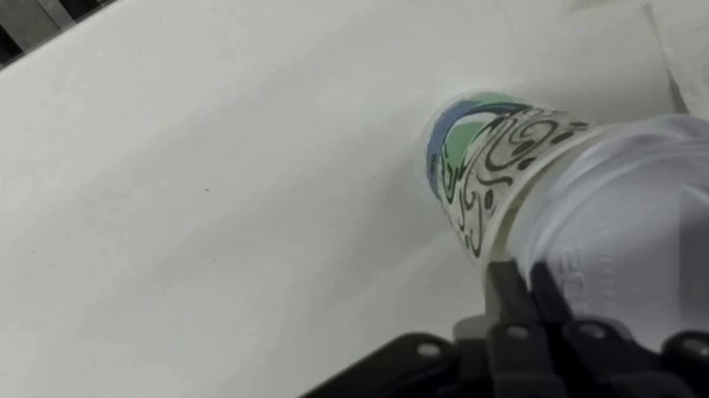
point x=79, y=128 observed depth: 27.1 cm
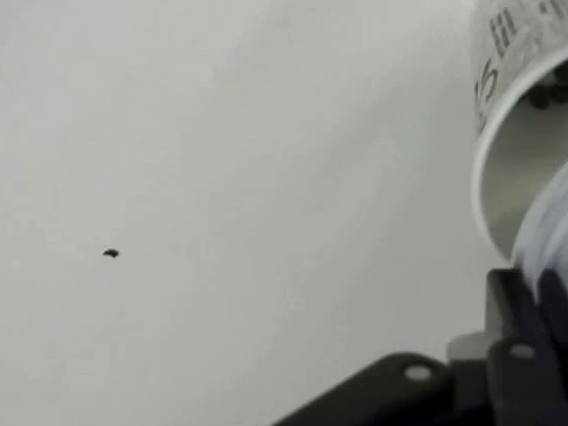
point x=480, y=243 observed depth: 35.0 cm
